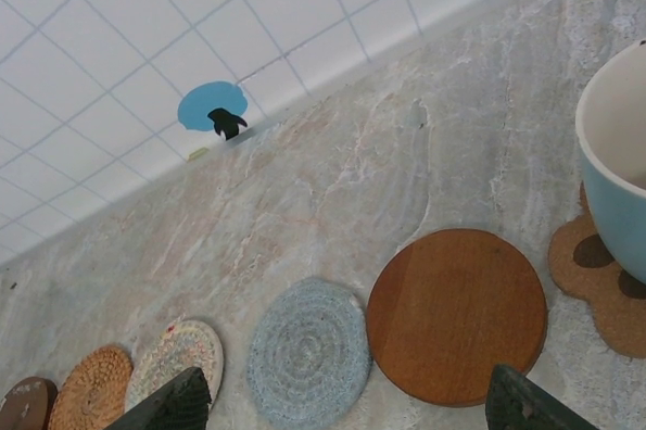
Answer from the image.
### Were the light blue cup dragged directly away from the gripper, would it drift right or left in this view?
right

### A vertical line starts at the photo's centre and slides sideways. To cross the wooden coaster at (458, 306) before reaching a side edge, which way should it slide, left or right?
right

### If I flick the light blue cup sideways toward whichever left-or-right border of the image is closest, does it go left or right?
right

